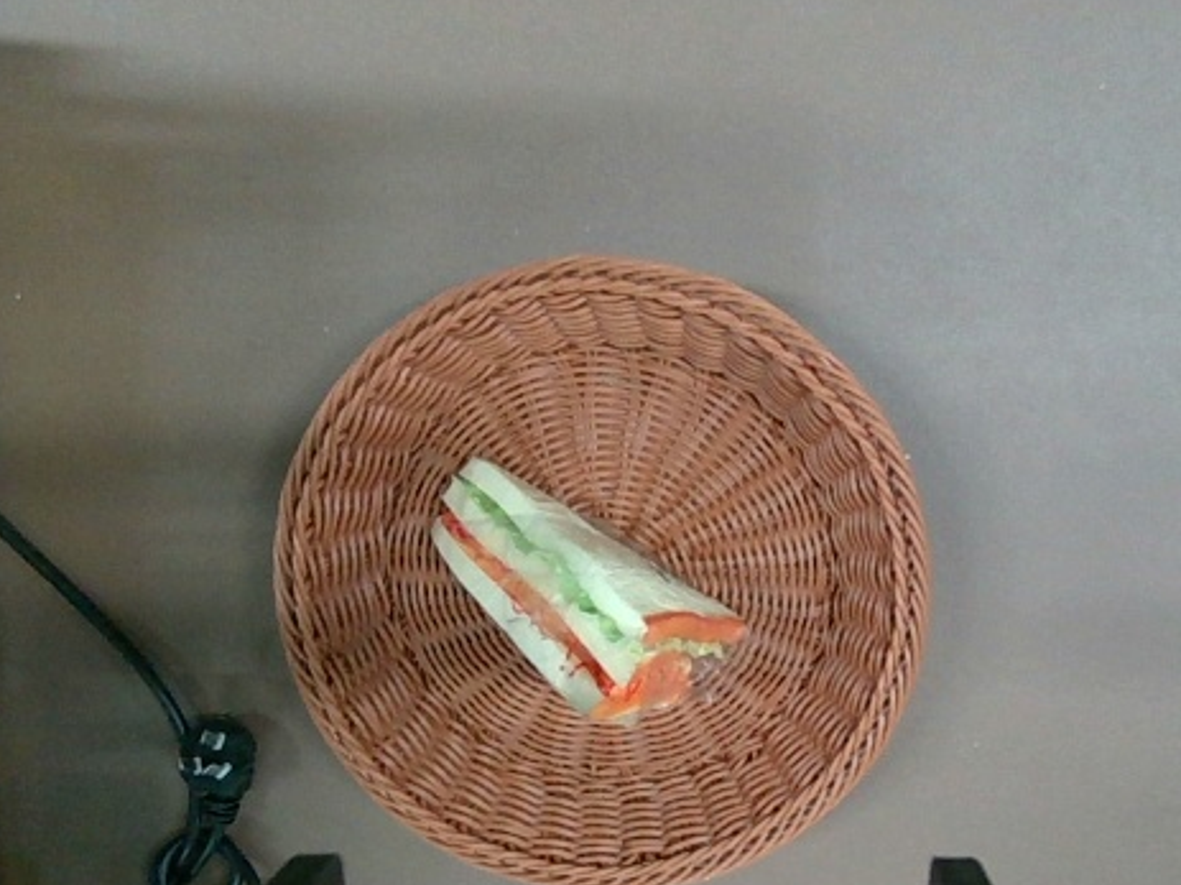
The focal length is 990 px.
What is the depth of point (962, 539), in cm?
49.3
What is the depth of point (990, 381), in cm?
47.7
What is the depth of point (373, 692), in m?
0.473
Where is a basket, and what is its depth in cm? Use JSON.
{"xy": [355, 669], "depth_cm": 46.8}
